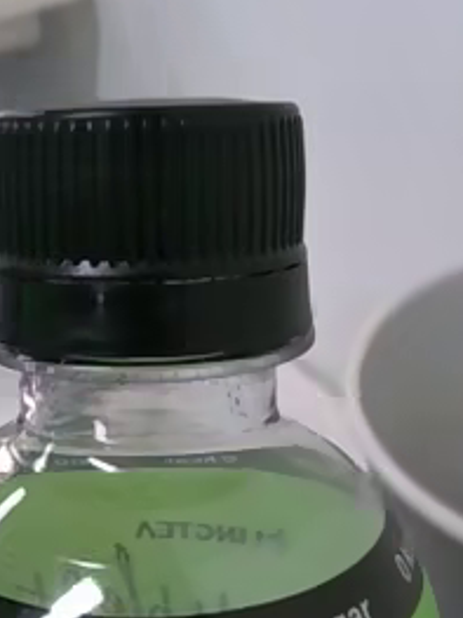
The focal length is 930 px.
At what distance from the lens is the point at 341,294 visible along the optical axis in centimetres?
76.6

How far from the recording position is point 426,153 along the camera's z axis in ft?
2.117

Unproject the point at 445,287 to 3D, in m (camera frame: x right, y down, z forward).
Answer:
(0.091, -0.008, 0.415)

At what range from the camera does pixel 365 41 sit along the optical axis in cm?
64.9

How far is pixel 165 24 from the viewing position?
0.823 m

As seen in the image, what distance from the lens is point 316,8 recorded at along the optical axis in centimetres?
67.3

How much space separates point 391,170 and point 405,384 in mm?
312

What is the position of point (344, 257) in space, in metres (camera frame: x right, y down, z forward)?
(0.086, -0.038, 0.746)

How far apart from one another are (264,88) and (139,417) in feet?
2.134

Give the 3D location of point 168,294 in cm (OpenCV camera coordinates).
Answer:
(-0.9, -0.2, 12.5)

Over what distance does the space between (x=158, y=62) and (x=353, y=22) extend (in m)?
0.249

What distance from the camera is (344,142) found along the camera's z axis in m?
0.702

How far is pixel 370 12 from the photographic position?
0.636 metres

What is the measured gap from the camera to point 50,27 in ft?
3.219

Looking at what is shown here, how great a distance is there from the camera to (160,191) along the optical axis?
4.88 inches
